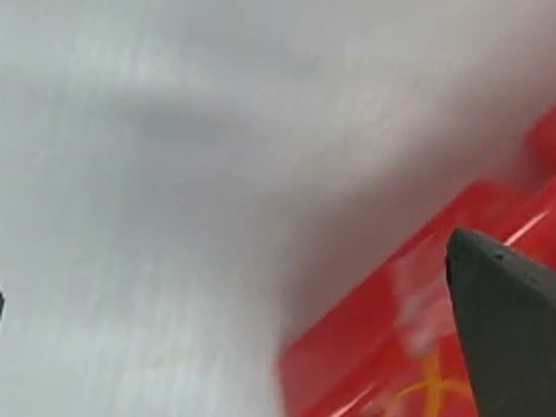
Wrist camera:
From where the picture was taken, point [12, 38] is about 26.5 cm away.
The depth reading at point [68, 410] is 29.0 cm.
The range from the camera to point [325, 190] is 28.3 cm.
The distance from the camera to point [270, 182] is 28.1 cm.
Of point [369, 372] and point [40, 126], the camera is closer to point [369, 372].
